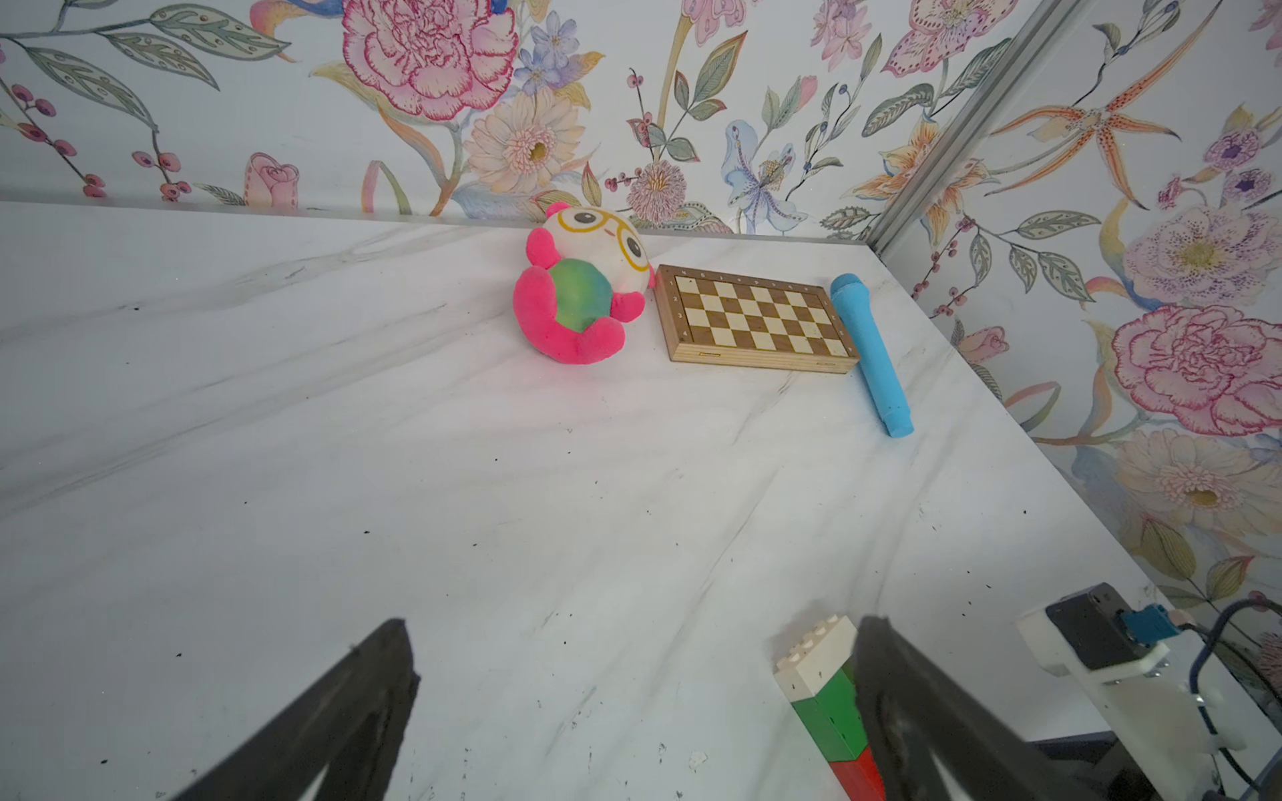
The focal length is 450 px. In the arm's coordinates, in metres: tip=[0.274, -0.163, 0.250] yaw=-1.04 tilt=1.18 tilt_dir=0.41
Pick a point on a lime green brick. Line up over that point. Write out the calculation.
Lime green brick: at (830, 715)
Going straight down, the gripper lands at: (525, 741)
Gap right in the picture ≈ 0.201 m
Gap up in the picture ≈ 0.016 m
Picture right, in the arm's axes = (cos(yaw), sin(yaw)) = (cos(-1.04), sin(-1.04)) = (0.506, -0.862)
Picture up, in the arm's axes = (-sin(yaw), cos(yaw)) = (0.862, 0.506)
Move = gap right · picture right + gap up · picture up = 0.201 · (0.506, -0.862) + 0.016 · (0.862, 0.506) = (0.115, -0.165) m
New position = tip + move = (0.274, -0.163) + (0.115, -0.165) = (0.389, -0.328) m
Length of the move = √(0.115² + (-0.165)²) = 0.201 m
Already lined up (within 0.02 m)? 0.201 ≥ 0.02, so no
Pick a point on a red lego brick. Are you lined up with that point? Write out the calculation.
Red lego brick: at (857, 774)
Going straight down, the gripper lands at: (525, 741)
Gap right in the picture ≈ 0.215 m
Gap up in the picture ≈ -0.014 m
Picture right, in the arm's axes = (cos(yaw), sin(yaw)) = (cos(-1.04), sin(-1.04)) = (0.506, -0.862)
Picture up, in the arm's axes = (-sin(yaw), cos(yaw)) = (0.862, 0.506)
Move = gap right · picture right + gap up · picture up = 0.215 · (0.506, -0.862) + (-0.014) · (0.862, 0.506) = (0.097, -0.192) m
New position = tip + move = (0.274, -0.163) + (0.097, -0.192) = (0.371, -0.355) m
Length of the move = √(0.097² + (-0.192)²) = 0.215 m
Lined up (within 0.02 m)? 0.215 ≥ 0.02, so no
